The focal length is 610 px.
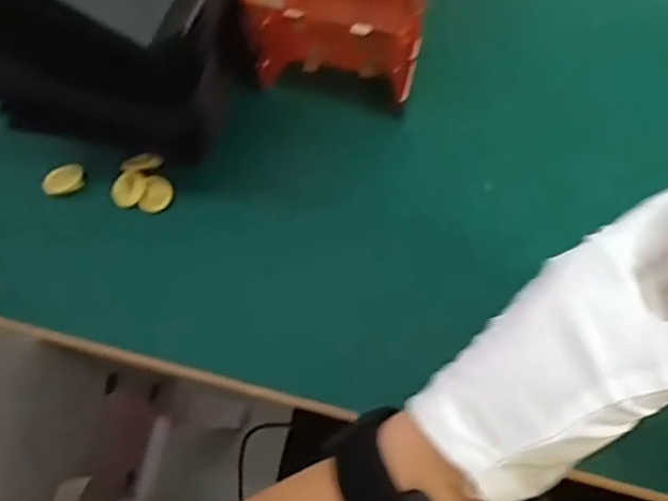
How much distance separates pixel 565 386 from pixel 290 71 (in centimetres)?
26.2

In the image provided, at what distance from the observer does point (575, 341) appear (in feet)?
0.589

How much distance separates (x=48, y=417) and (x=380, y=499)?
0.757ft

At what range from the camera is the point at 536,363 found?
186mm

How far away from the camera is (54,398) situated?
0.353m

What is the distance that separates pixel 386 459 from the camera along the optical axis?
8.04 inches

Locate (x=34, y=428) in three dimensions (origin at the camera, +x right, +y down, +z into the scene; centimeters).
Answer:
(-16.3, 9.8, 34.1)

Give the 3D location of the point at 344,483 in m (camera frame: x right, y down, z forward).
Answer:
(0.004, 0.082, 0.211)

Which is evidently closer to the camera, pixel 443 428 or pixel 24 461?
pixel 443 428

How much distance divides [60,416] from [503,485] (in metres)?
0.278

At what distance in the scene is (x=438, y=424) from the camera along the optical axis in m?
0.195

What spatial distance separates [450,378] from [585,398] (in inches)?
1.81

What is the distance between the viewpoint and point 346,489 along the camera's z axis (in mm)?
210

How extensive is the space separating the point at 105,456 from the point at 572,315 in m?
0.361

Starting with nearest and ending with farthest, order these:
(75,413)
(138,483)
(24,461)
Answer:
(24,461) < (75,413) < (138,483)

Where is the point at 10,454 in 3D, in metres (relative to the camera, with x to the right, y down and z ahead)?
(-0.169, 0.108, 0.327)

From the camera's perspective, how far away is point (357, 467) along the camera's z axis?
210mm

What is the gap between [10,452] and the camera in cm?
32.6

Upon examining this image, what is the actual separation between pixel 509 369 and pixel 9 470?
28.1 centimetres

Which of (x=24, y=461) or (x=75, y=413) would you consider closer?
(x=24, y=461)

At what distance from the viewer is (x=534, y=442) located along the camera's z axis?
17.9cm

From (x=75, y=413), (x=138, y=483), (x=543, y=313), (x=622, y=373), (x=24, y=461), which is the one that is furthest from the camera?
(x=138, y=483)

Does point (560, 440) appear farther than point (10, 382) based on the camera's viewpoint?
No
